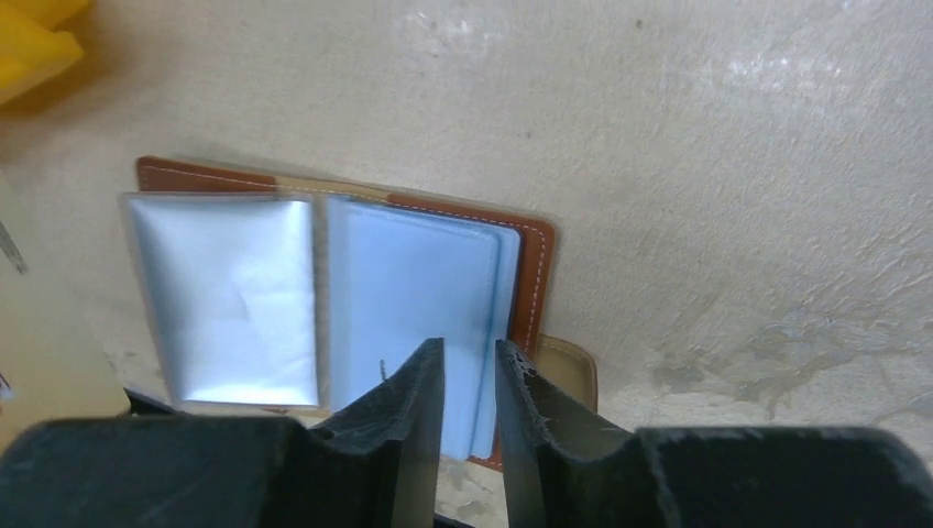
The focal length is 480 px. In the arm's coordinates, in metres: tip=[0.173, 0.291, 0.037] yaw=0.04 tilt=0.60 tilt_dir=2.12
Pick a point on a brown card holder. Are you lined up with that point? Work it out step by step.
Brown card holder: pixel (166, 175)
Where the gripper would land if it went straight down: (486, 331)
Error right in the image ≈ -0.127 m
Error up in the image ≈ 0.050 m
Image right, in the arm's axes = (cos(yaw), sin(yaw)) = (cos(0.04), sin(0.04)) = (0.999, 0.040)
Image up, in the arm's axes = (-sin(yaw), cos(yaw)) = (-0.040, 0.999)
Move = error right · image right + error up · image up = -0.127 · (0.999, 0.040) + 0.050 · (-0.040, 0.999) = (-0.129, 0.045) m
New position = tip + move = (0.173, 0.291) + (-0.129, 0.045) = (0.044, 0.336) m
Distance to move = √((-0.129)² + 0.045²) = 0.137 m
Lined up (within 0.02 m)? 0.137 ≥ 0.02, so no
